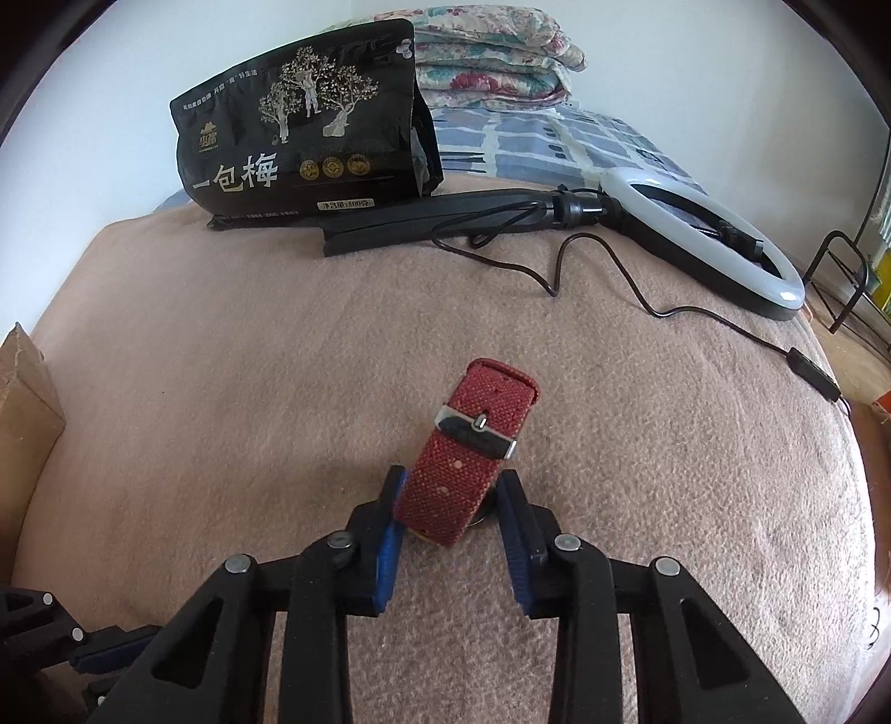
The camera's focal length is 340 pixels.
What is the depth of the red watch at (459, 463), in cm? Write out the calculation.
Actual span ~ 5.4 cm
Opposite edges: (423, 536), (508, 366)
Span in the image = sqrt((508 - 423)**2 + (536 - 366)**2) = 190 px
Distance from the camera = focal length * actual span / span in the image = 340 * 5.4 / 190 = 9.7 cm
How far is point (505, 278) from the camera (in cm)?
19.2
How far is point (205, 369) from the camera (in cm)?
15.2
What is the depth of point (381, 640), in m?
0.09
